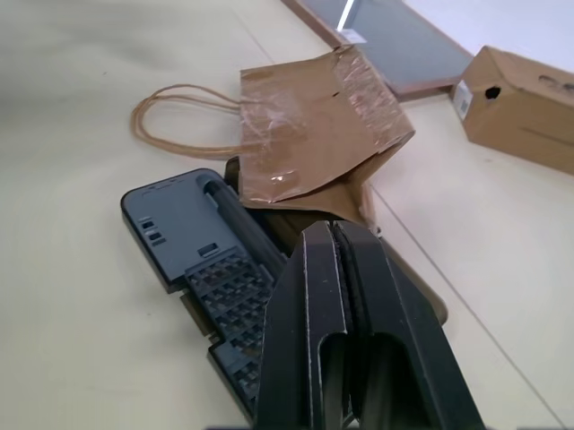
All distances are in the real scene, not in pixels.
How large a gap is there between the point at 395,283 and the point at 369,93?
0.854 feet

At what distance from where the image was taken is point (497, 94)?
0.44 meters

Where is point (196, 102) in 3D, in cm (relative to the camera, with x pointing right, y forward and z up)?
(-8.4, 34.2, 10.9)

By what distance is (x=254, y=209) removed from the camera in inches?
10.05

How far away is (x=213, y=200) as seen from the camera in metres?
0.26

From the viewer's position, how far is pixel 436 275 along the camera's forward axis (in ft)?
0.99

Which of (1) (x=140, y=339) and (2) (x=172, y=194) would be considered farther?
(2) (x=172, y=194)

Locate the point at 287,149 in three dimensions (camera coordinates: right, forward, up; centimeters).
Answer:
(0.3, 28.2, 5.2)

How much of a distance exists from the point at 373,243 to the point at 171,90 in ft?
1.06

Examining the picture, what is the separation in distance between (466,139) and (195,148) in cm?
36.2

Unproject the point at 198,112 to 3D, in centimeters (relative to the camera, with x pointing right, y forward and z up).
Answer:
(-8.0, 33.4, 9.7)

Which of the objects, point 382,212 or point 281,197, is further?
point 382,212

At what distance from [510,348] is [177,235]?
0.885ft

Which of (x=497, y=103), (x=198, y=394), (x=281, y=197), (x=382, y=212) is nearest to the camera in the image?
(x=198, y=394)

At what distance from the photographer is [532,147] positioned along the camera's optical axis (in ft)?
1.51

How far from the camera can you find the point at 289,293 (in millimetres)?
67

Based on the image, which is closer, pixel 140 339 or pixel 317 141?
pixel 140 339

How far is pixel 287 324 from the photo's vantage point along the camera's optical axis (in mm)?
61

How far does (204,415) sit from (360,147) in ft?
0.64

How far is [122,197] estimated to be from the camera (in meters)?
0.24

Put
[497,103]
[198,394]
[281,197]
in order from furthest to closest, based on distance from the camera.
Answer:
[497,103]
[281,197]
[198,394]

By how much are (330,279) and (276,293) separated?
1.1cm

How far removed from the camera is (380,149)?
244 millimetres
